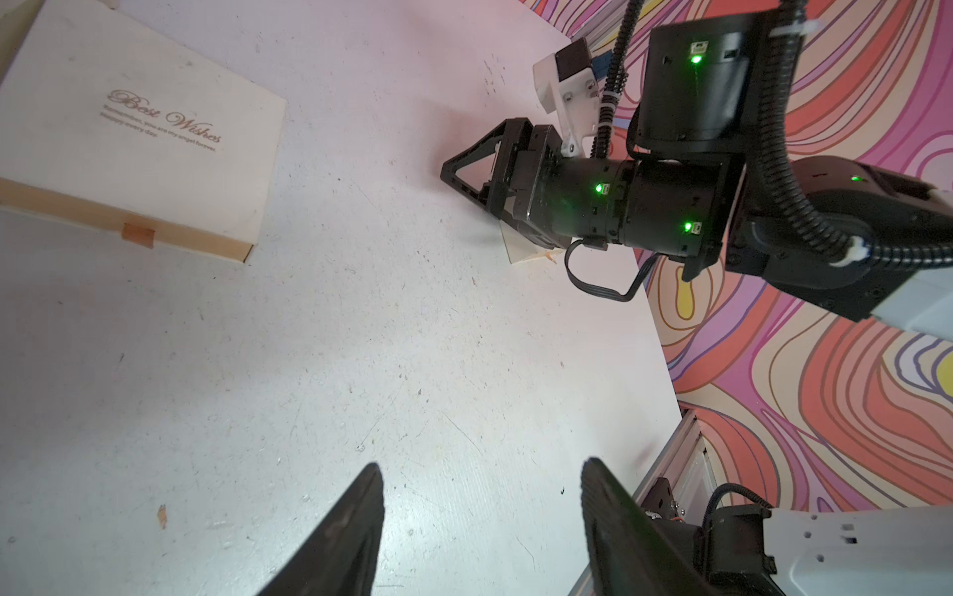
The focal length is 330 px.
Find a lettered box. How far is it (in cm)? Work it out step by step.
Location: (139, 129)
Edge pixels: (113, 230), (159, 34)
Size in pixels = √((159 - 113)² + (230 - 34)²) = 201 px
Actual size ≈ 9.3 cm
Distance from the camera = focal length × actual size / size in pixels = 330 × 9.3 / 201 = 15.3 cm
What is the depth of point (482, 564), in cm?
26.1
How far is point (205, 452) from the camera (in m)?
0.169
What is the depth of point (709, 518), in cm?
36.5
